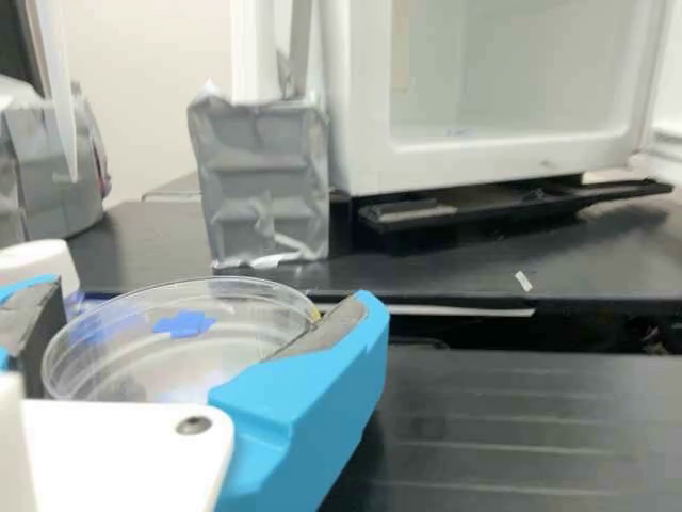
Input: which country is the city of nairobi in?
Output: kenya
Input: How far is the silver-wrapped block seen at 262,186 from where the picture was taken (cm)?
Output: 32.6 centimeters.
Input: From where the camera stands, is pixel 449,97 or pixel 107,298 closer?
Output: Pixel 107,298.
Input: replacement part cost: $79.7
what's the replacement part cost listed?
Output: $79.7
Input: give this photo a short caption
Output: blue gripper holding a clear dish
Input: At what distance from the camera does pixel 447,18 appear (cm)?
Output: 65.1 centimeters.
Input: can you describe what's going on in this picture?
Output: a gripper with blue fingers is holding a clear round dish over a dark surface. behind it there's a white box-like appliance with its door open, sitting on a black bench. a few things wrapped in silver-grey tape or foil stand to the left of it.
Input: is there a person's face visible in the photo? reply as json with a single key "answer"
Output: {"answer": "no"}
